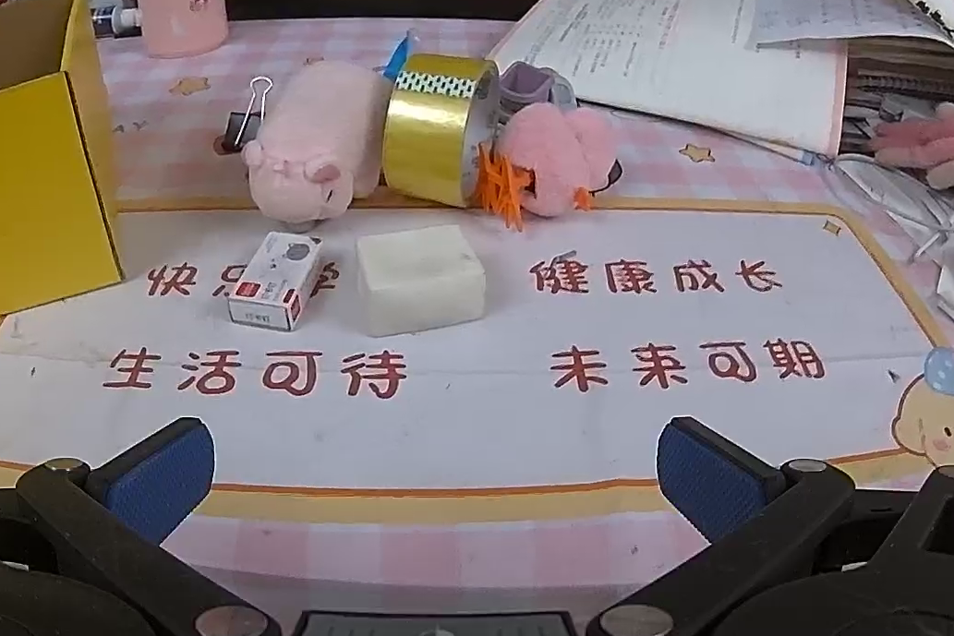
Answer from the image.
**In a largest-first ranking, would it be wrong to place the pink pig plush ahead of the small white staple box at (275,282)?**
No.

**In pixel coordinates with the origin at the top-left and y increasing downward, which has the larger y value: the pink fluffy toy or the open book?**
The pink fluffy toy.

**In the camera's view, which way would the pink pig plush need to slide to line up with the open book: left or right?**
Right.

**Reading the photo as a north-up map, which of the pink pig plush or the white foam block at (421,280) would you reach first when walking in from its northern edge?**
The pink pig plush.

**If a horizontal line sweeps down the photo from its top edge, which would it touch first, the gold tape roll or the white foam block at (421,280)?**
The gold tape roll.

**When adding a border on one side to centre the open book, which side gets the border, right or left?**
Right.

